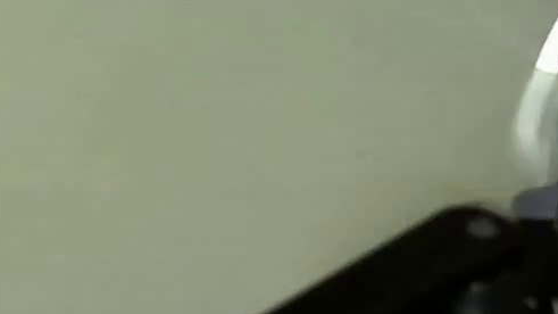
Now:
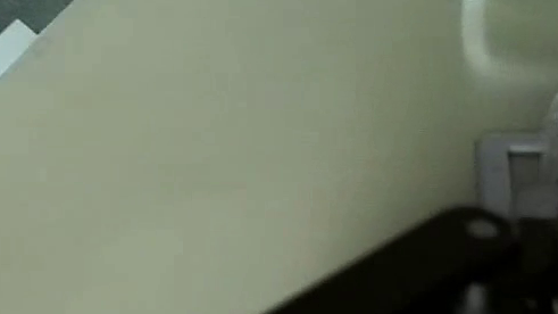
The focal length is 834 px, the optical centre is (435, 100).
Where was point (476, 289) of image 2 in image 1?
on the gripper
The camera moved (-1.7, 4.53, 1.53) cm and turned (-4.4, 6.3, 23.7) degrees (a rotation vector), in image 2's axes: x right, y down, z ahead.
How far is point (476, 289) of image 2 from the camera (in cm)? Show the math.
Same point in image 1: it moves with the camera, so can't triangulate
Depth by eye ≈ 11.2 cm
